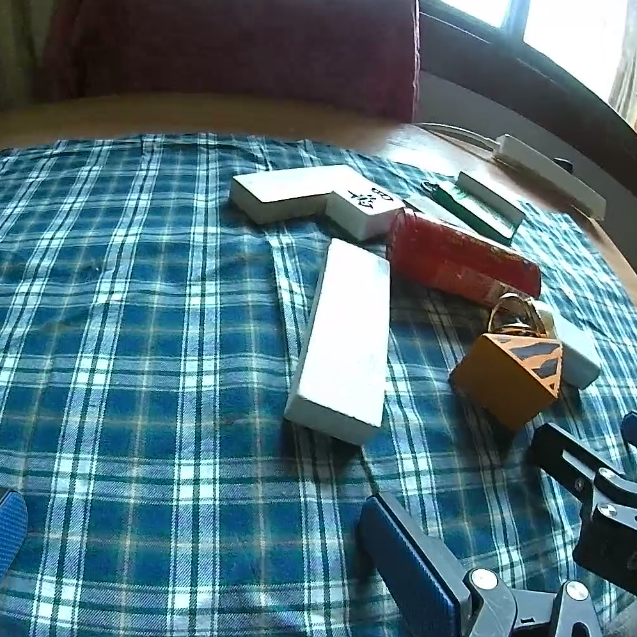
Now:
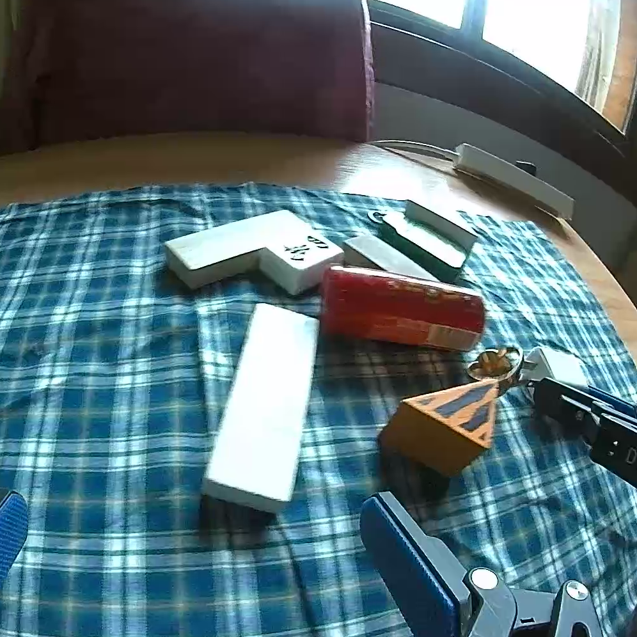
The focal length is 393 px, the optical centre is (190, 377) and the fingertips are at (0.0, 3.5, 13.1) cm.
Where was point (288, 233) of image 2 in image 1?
[352, 183]
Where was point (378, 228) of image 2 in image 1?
[431, 195]
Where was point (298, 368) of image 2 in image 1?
[376, 302]
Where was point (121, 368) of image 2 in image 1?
[190, 288]
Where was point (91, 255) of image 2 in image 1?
[149, 187]
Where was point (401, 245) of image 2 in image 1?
[456, 211]
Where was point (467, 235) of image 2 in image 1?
[516, 211]
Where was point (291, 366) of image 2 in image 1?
[370, 299]
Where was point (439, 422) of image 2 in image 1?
[515, 362]
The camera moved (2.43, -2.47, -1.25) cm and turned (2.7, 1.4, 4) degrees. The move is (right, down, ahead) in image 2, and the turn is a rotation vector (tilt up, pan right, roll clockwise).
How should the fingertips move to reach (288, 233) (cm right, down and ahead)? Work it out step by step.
In image 1: (352, 183)
Lens distortion: too large to triangulate
Depth by eye ≈ 21.7 cm
Right of the camera ≈ 5.8 cm
Down from the camera ≈ -8.6 cm
From the fingertips = (right, down, depth) − fingertips = (5.8, -8.6, 21.7) − (0.0, 3.5, 13.1) = (5.8, -12.1, 8.6) cm
Is that point where the fingertips would close? no
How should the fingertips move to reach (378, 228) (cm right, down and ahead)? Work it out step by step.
In image 1: (431, 195)
Lens distortion: too large to triangulate
Depth by eye ≈ 23.5 cm
Right of the camera ≈ 13.0 cm
Down from the camera ≈ -10.3 cm
From the fingertips = (right, down, depth) − fingertips = (13.0, -10.3, 23.5) − (0.0, 3.5, 13.1) = (13.0, -13.8, 10.4) cm
Is that point where the fingertips would close? no
